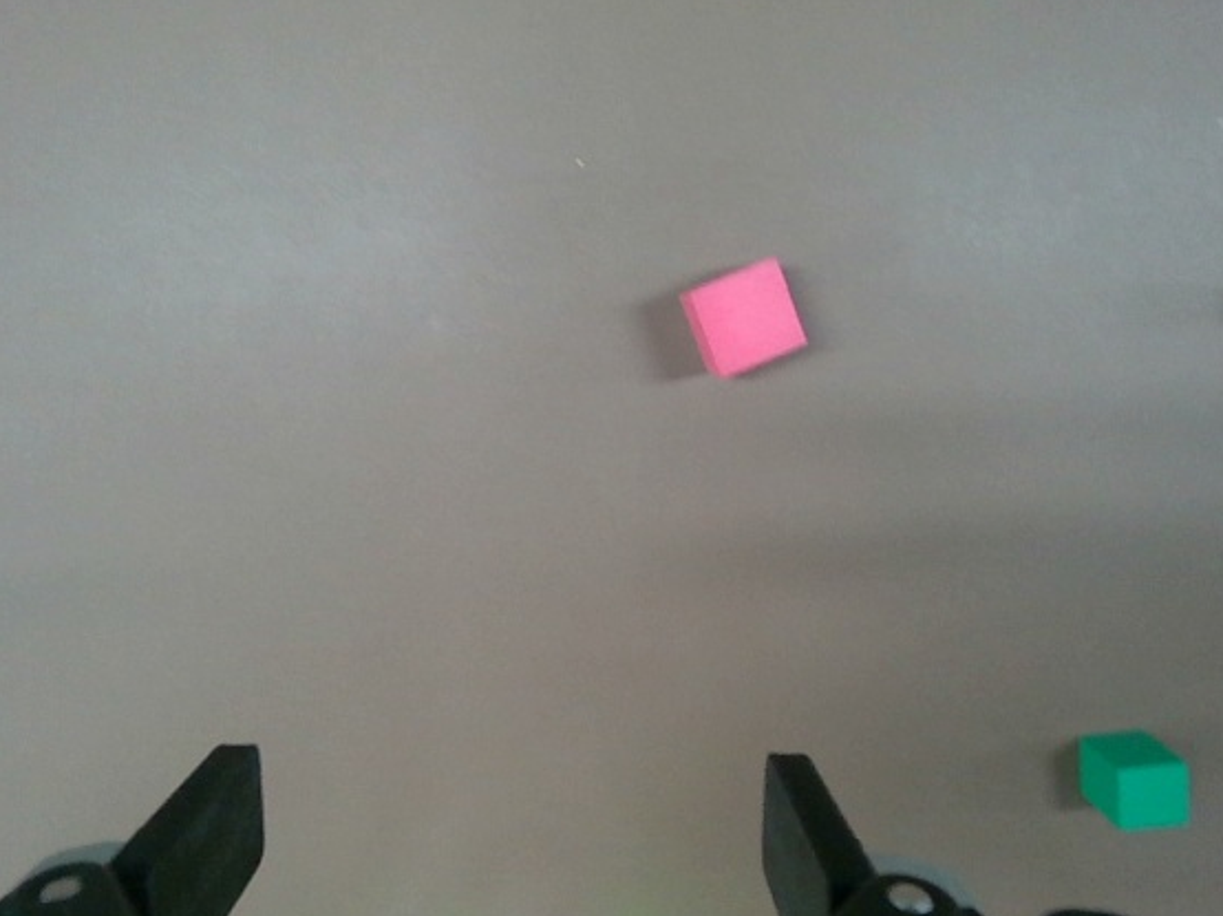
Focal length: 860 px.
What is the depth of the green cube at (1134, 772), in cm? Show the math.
Actual size ≈ 7.2 cm
Opposite edges: (1134, 731), (1134, 828)
Size in pixels = 828 - 731 = 97 px
Distance = focal length × actual size / size in pixels = 860 × 7.2 / 97 = 63.8 cm
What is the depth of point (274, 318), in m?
0.613
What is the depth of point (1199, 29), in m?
0.563
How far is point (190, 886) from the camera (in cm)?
12.3
